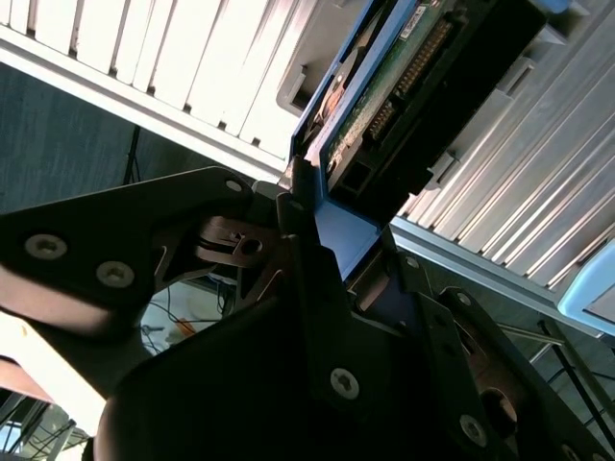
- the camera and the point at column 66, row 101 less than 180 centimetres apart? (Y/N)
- Y
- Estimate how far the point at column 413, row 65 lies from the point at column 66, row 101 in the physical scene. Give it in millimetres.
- approx. 1381 millimetres
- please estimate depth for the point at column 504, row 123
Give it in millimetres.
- approx. 402 millimetres
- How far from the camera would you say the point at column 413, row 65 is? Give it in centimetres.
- approx. 11.1 centimetres
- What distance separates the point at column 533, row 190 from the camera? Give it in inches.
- approx. 17.5 inches
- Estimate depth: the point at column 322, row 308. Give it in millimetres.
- approx. 80 millimetres
